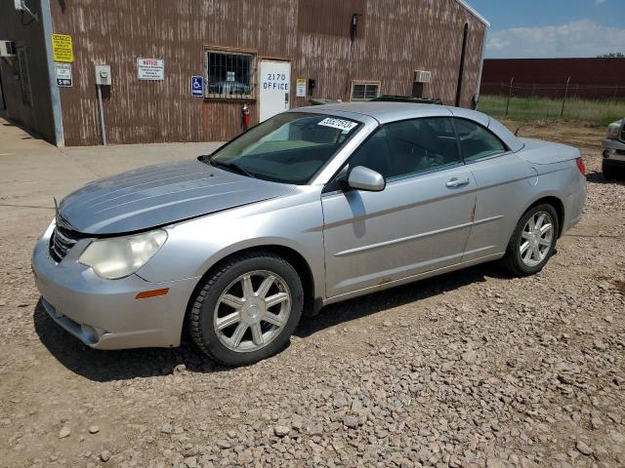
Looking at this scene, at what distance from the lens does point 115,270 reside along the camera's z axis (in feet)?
9.26

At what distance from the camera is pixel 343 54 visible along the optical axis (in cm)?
1587

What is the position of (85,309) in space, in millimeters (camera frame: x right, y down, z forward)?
(-1218, 406, 2822)

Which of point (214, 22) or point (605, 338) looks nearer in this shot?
point (605, 338)

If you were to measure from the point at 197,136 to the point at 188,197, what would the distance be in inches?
437

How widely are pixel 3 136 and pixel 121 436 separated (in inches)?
533

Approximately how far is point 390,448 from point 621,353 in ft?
6.40

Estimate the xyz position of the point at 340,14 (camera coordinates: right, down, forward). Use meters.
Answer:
(0.81, -6.43, 15.37)

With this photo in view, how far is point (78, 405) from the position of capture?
2.83m

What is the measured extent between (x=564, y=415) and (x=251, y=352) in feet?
5.92

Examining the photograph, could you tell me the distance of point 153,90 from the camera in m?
12.8

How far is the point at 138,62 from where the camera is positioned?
12328 millimetres

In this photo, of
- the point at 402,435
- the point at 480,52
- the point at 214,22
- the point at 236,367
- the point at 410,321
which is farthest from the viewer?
the point at 480,52

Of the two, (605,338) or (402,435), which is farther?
(605,338)

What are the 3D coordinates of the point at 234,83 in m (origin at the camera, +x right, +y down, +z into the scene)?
(-2.07, -4.03, 14.05)

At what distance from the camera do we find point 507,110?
2611 cm

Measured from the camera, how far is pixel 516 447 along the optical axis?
2.62 meters

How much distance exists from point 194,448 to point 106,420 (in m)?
0.53

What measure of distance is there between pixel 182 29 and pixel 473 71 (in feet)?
37.3

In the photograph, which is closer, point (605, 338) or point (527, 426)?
point (527, 426)

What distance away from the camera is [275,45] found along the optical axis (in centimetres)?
1434

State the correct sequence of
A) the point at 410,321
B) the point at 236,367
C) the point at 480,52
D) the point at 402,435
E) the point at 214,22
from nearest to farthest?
the point at 402,435
the point at 236,367
the point at 410,321
the point at 214,22
the point at 480,52

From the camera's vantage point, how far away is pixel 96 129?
12281mm
